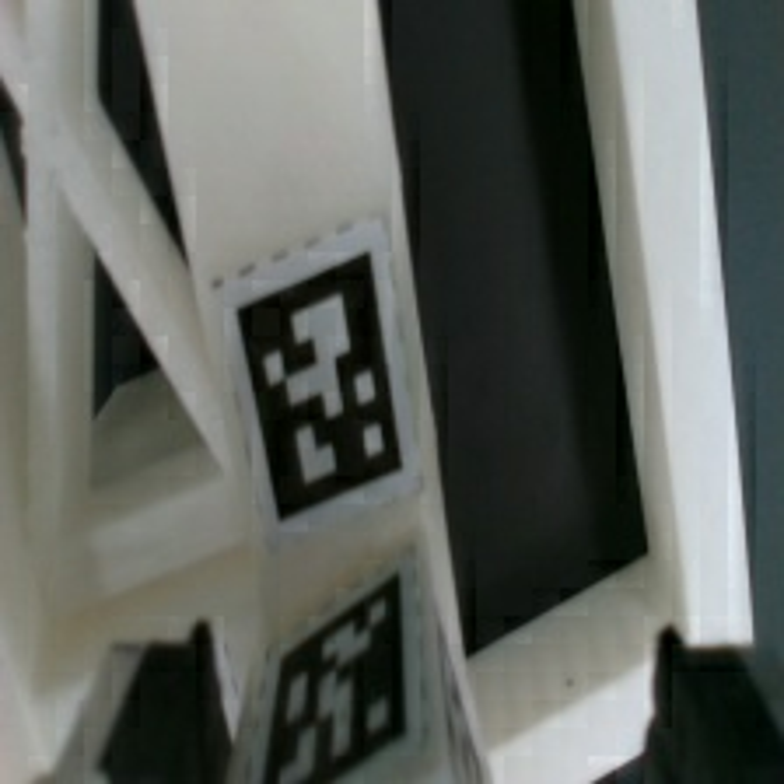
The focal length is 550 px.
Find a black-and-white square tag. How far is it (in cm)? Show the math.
Pixel: (320, 369)
Edges: (239, 389), (405, 366)
Size in pixels = √((405 − 239)² + (389 − 366)²) = 168 px
Actual size ≈ 2.5 cm
Distance from the camera = focal length × actual size / size in pixels = 550 × 2.5 / 168 = 8.2 cm
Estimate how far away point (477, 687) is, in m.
0.20
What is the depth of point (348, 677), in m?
0.08
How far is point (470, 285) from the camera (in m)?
0.18
